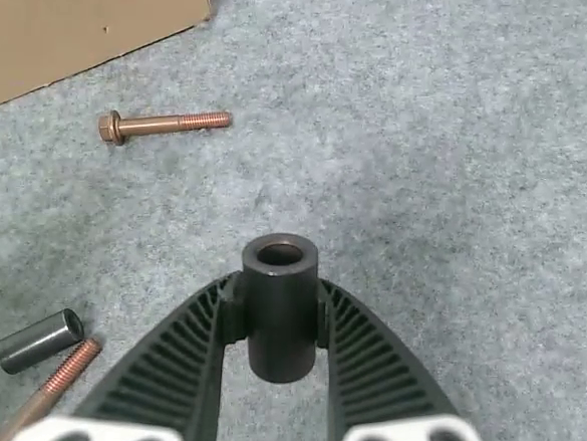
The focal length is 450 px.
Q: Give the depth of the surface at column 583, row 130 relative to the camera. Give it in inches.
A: From where the picture was taken, the surface at column 583, row 130 is about 10.5 in away.
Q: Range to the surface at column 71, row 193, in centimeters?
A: From where the picture was taken, the surface at column 71, row 193 is about 26.8 cm away.
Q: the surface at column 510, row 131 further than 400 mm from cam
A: no
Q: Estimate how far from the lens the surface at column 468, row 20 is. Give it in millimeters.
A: The surface at column 468, row 20 has a depth from the camera of 306 mm.
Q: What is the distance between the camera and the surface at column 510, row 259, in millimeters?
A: In camera coordinates, the surface at column 510, row 259 has a depth of 237 mm.
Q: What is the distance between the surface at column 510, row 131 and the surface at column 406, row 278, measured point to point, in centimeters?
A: Taking depth into account, the surface at column 510, row 131 and the surface at column 406, row 278 are 11.5 cm apart.
